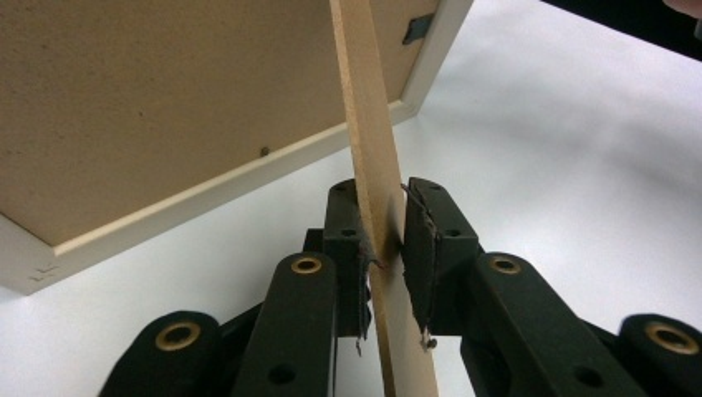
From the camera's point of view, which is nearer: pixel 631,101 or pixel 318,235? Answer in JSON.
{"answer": "pixel 318,235"}
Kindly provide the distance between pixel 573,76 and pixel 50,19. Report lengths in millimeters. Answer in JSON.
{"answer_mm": 358}
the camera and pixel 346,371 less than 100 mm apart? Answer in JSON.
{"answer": false}
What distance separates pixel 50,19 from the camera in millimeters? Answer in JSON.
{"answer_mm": 100}
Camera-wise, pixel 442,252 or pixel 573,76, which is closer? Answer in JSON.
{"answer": "pixel 442,252"}
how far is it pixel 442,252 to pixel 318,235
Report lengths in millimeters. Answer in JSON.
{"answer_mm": 31}
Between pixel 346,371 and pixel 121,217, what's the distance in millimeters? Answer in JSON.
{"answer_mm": 129}
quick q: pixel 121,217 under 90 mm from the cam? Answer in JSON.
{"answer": false}
